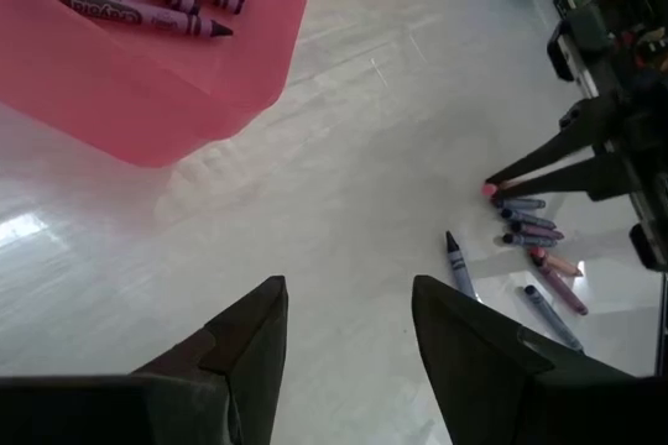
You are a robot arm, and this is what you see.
If the pink crayon near (176,22) is towed to the left on screen, is it being pulled toward the blue crayon near (541,304)?
A: no
B: yes
Answer: A
Were the pink crayon near (176,22) swapped with the blue crayon near (541,304), would the pink crayon near (176,22) move toward the left side of the frame?
A: no
B: yes
Answer: A
If the pink tray near (151,93) were pushed sideways toward the image's nearest edge, would it go right or left?
A: left
B: right
Answer: A
